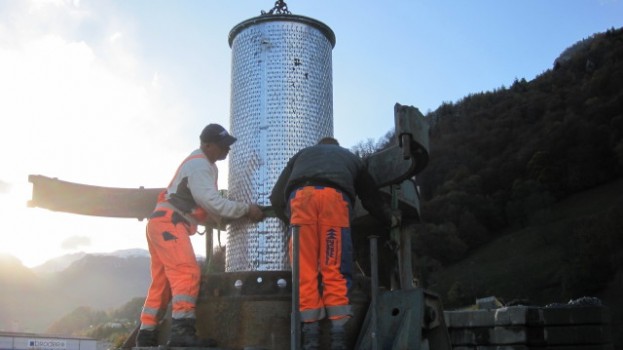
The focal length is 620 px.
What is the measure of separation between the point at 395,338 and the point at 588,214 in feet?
210

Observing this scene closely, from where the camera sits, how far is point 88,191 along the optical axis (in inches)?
255

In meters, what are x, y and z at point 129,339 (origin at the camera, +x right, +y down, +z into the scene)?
(-1.61, 1.46, 5.53)

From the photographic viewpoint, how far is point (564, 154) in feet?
242

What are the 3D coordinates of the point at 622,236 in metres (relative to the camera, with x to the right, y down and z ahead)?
(25.70, 5.08, 51.47)

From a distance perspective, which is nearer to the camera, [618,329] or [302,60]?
[302,60]

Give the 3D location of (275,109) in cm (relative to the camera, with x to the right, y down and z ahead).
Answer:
(-32, -58, 556)

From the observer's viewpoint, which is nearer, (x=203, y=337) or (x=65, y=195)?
(x=203, y=337)

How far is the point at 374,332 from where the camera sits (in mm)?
3939

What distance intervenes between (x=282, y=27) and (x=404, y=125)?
1718 millimetres

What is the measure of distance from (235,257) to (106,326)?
203 ft

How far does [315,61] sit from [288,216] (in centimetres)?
166

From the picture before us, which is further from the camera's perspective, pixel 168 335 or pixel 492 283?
pixel 492 283

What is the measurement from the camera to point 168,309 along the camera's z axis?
17.4 ft

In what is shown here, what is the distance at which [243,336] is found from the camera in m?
4.83

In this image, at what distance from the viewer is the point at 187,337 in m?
4.59

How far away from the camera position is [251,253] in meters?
5.43

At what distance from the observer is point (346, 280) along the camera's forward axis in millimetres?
4449

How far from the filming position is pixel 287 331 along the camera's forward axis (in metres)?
4.74

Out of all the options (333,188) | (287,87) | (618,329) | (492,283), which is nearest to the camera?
(333,188)

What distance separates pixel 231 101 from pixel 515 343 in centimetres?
954

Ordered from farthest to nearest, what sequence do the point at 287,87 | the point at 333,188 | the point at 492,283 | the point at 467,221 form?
the point at 467,221, the point at 492,283, the point at 287,87, the point at 333,188

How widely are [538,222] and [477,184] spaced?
10238 millimetres
